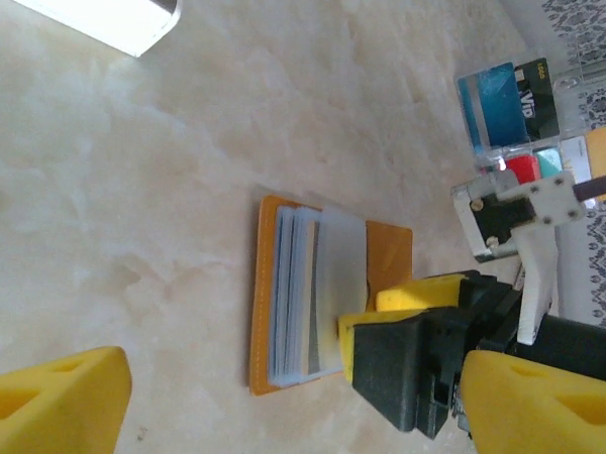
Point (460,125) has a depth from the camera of 43 centimetres.
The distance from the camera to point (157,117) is 18 centimetres.
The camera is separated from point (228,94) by 21 centimetres.
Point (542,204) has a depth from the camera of 17 centimetres.
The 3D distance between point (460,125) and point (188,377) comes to 38 centimetres.
